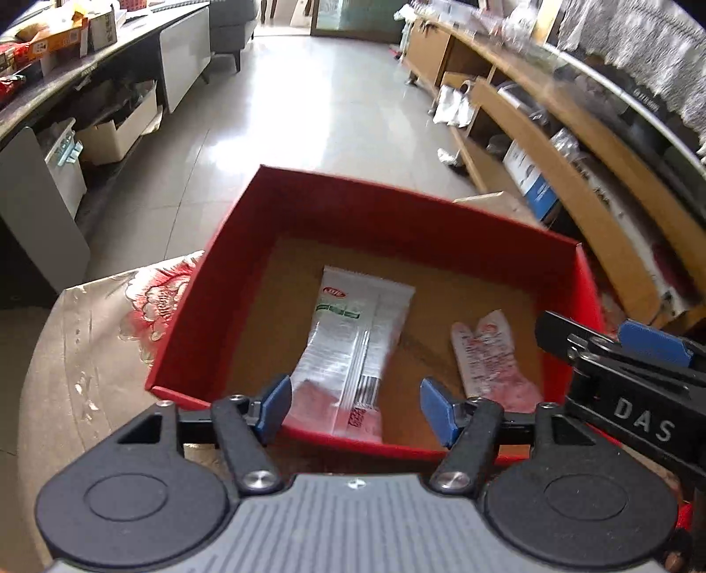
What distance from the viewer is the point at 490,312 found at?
258mm

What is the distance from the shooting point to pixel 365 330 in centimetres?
21.2

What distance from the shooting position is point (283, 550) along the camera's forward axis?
0.132 feet

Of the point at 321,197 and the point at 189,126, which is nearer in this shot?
the point at 321,197

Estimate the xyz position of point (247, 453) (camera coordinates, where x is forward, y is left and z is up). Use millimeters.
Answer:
(69, 26, -35)

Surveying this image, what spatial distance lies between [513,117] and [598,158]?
0.190m

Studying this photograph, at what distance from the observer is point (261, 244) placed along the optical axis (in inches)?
9.65

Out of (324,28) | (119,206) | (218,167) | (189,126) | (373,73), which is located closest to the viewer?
(119,206)

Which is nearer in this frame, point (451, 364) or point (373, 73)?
point (451, 364)

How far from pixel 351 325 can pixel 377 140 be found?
2.787 ft

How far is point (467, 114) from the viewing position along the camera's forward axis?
76.1 cm

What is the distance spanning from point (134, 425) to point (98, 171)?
0.714m

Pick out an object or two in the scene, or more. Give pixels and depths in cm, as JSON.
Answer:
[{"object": "red cardboard box", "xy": [397, 221], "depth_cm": 24.3}]

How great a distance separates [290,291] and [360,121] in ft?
3.036

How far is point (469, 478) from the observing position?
60 millimetres

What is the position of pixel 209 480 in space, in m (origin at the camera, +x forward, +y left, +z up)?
(0.055, 0.030, -0.035)

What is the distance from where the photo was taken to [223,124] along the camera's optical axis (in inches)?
33.28

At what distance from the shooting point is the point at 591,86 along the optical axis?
0.580 m
